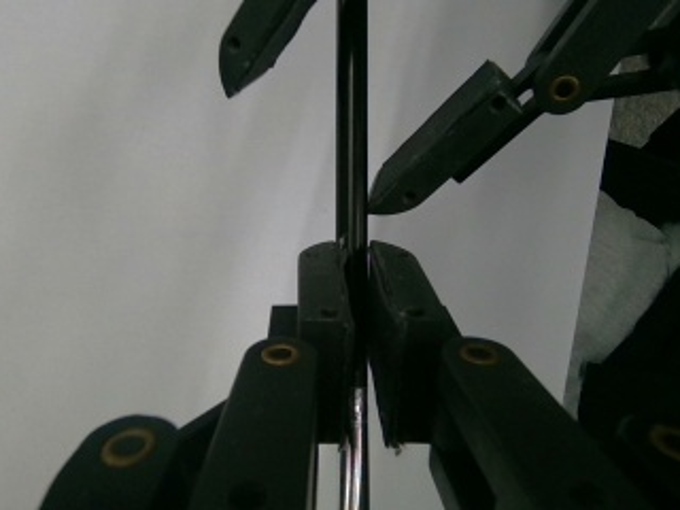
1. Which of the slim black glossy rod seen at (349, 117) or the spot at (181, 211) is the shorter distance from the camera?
The slim black glossy rod seen at (349, 117)
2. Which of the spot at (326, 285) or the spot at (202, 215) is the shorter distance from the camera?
The spot at (326, 285)
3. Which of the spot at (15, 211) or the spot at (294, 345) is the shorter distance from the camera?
The spot at (294, 345)
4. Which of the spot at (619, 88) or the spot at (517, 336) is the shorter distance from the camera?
The spot at (619, 88)
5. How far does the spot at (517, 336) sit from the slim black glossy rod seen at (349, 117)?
Approx. 5.3 inches
